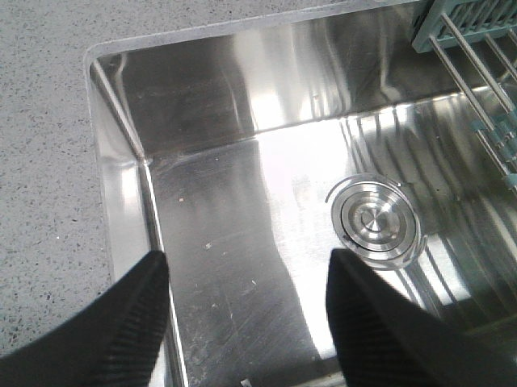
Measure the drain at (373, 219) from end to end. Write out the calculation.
Real span ≈ 13.1 cm
Opposite edges: (349, 178), (402, 266)
Apparent span = √((402 - 349)² + (266 - 178)²) = 103 px
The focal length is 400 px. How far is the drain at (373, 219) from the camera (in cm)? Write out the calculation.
Distance from the camera = focal length × real span / apparent span = 400 × 13.1 / 103 = 50.9 cm
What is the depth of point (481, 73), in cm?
40.6
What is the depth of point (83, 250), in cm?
28.4
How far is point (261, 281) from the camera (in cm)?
47.0
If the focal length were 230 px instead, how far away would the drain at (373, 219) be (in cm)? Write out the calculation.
Distance from the camera = focal length × real span / apparent span = 230 × 13.1 / 103 = 29.3 cm
